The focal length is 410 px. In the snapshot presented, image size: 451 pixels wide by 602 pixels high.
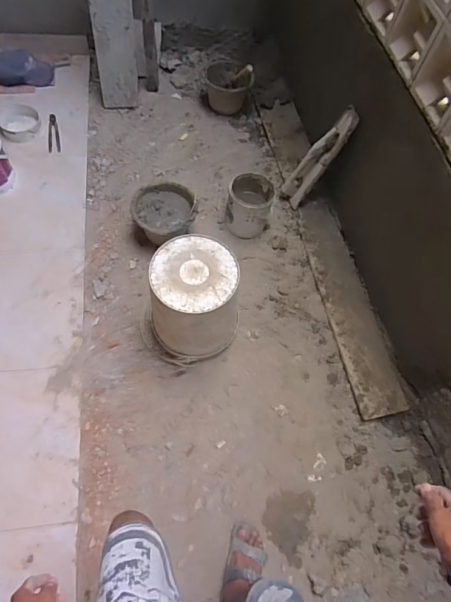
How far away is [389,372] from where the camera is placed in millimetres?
1401

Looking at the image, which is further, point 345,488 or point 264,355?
point 264,355

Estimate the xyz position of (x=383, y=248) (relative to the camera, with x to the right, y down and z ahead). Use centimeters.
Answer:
(59.3, -19.2, 153.5)

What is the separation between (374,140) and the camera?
150.8 centimetres

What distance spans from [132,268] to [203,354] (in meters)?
0.446

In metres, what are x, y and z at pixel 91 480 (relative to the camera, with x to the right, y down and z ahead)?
(-0.413, 0.553, 1.225)

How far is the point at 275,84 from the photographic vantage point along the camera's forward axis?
1.888 m

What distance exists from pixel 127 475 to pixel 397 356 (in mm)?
1002

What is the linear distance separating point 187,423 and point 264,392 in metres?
0.273

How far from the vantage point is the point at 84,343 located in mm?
1401

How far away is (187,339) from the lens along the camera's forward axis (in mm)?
1347

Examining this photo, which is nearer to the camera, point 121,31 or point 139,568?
point 139,568

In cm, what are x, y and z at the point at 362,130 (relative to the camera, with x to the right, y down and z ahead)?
(51.1, -63.5, 154.8)

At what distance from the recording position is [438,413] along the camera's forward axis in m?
1.291

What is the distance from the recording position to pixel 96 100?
1.860 metres

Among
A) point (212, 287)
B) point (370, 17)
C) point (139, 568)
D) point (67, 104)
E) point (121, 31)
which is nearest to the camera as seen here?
point (139, 568)

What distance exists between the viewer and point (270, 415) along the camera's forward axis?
4.364ft

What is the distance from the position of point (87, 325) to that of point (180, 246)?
501mm

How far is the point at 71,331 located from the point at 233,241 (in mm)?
693

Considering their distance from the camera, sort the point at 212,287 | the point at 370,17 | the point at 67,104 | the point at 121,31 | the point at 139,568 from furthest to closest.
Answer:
1. the point at 67,104
2. the point at 121,31
3. the point at 370,17
4. the point at 212,287
5. the point at 139,568

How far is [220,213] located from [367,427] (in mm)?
972

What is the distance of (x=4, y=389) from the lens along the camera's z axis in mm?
1291
